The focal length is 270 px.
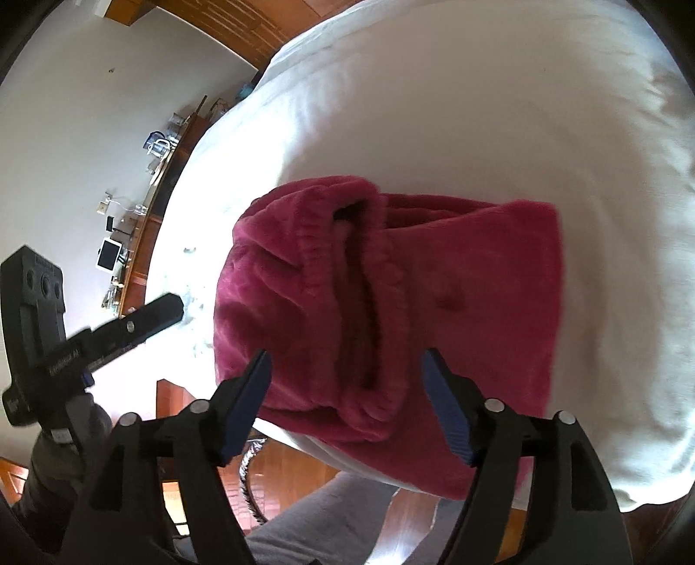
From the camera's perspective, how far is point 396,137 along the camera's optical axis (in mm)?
252

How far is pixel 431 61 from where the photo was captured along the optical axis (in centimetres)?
23.5

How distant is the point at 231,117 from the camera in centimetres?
53.6

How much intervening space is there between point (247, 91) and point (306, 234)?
11.147ft

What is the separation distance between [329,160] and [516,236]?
0.818ft

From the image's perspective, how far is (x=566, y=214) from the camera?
0.462 ft

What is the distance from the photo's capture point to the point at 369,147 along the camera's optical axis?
273 mm

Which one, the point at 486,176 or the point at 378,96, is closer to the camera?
the point at 486,176

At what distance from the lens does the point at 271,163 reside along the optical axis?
0.390 meters

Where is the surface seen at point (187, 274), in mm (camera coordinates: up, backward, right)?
(18, -535, -362)

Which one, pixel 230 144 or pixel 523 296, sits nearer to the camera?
pixel 523 296

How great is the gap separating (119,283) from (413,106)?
82.33 inches

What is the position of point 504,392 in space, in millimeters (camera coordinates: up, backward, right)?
(-63, -121, 90)

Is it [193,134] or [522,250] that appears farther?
[193,134]

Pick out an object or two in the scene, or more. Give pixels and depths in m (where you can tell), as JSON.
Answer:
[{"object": "ribbed elastic waistband", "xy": [318, 244]}, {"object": "wooden shelf", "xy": [160, 183], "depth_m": 1.569}, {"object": "pants", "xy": [477, 296], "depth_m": 0.135}]

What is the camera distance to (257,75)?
9.067 ft

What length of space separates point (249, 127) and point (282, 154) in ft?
0.618

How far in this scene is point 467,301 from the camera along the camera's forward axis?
137 mm
